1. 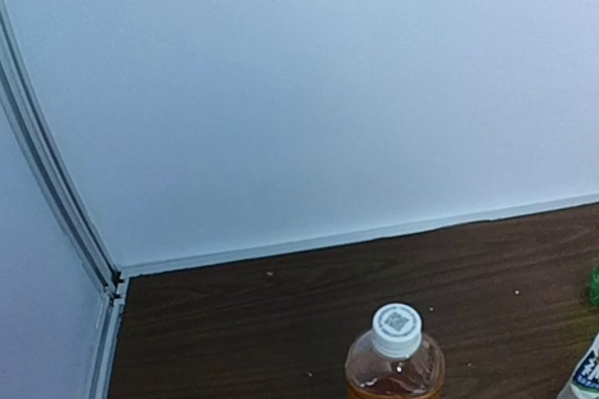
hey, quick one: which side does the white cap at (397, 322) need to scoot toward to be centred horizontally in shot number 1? left
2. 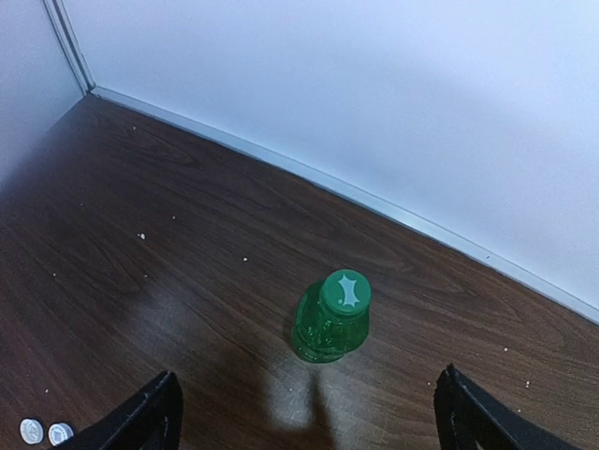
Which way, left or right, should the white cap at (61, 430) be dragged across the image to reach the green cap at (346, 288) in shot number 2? right
